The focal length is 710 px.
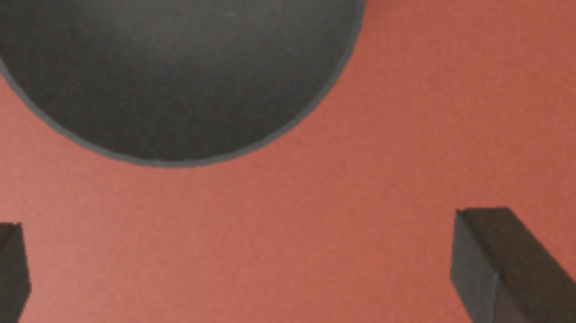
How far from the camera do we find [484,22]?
285mm

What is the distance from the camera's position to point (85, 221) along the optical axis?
0.307 m

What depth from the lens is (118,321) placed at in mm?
333

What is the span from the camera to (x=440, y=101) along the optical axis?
29.9cm

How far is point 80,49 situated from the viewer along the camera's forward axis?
26.3cm
